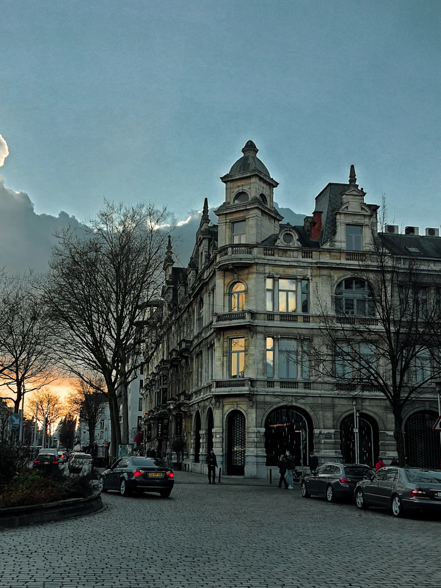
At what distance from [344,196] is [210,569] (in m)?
38.9

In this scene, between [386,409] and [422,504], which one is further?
[386,409]

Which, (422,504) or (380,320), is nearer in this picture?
(422,504)

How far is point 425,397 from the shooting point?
4448 cm

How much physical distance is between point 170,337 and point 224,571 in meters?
62.7

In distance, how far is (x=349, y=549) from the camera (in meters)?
12.9

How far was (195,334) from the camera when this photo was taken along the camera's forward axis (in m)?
54.8

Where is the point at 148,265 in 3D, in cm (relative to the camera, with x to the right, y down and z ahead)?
(-423, -167, 4130)

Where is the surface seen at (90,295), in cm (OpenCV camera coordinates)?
(-748, 10, 4023)

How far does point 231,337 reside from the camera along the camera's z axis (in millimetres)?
45061

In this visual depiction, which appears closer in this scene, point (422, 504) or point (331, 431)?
point (422, 504)

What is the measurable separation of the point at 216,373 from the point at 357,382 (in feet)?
36.1

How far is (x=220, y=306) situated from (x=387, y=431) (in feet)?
43.7

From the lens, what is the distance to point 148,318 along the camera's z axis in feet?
148

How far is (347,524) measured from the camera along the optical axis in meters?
17.7

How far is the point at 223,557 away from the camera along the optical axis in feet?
37.5

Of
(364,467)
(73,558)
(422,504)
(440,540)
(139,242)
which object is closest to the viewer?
(73,558)

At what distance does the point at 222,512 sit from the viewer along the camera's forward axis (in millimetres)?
19914

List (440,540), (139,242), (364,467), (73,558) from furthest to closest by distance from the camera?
(139,242) → (364,467) → (440,540) → (73,558)

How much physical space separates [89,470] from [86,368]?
969 cm

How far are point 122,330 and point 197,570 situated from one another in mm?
34092

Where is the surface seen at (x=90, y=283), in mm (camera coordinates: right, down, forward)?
(-7420, -583, 39929)

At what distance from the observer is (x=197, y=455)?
51.3 metres
